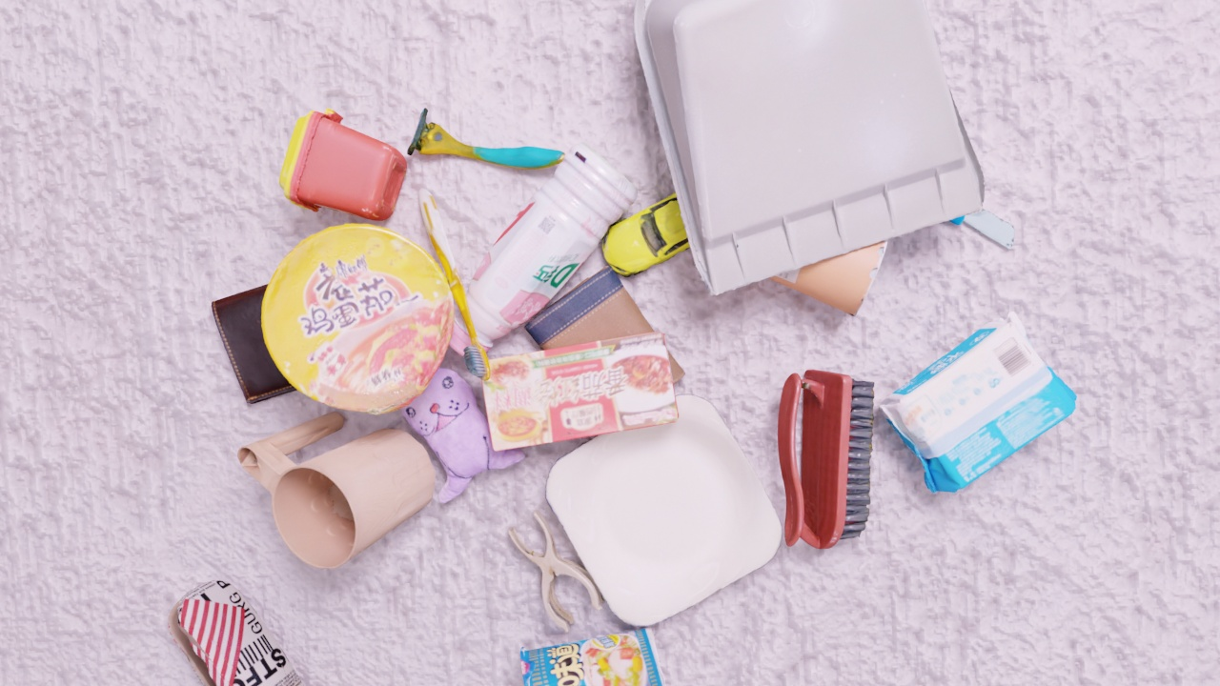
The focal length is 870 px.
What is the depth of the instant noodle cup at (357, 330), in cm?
69.4
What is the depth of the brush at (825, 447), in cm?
71.3
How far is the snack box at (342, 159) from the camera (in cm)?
71.1
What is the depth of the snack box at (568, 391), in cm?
70.8
